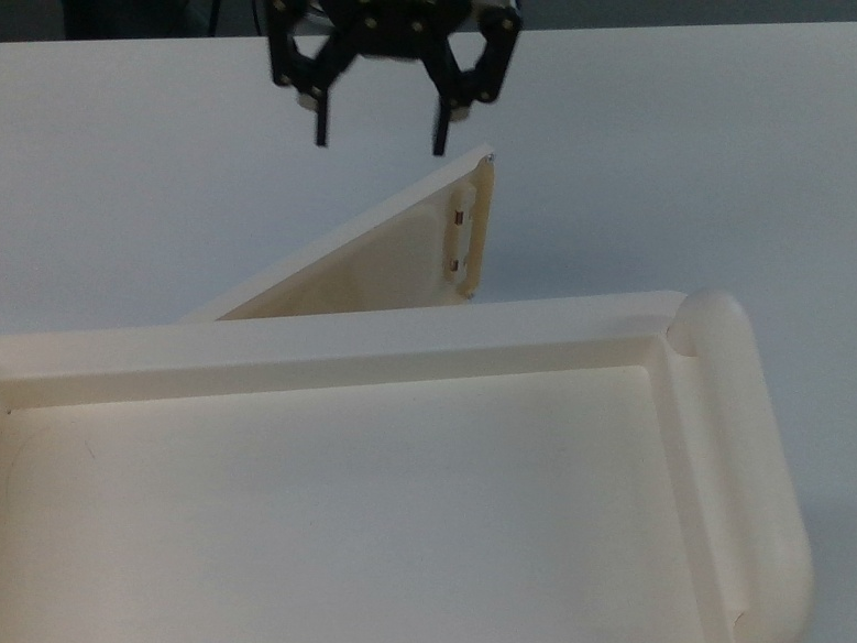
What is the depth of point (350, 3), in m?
0.532
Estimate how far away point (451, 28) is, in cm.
54.6
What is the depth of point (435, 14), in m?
0.538
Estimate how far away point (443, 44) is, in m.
0.572
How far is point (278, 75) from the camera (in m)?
0.564
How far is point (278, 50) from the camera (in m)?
0.553
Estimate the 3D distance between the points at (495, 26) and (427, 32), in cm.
3.9
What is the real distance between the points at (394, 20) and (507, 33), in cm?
6.3
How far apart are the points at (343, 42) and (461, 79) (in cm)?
7.7
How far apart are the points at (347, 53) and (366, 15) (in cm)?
2.8
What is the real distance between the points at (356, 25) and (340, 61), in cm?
2.6
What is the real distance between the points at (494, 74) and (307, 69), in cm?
10.9
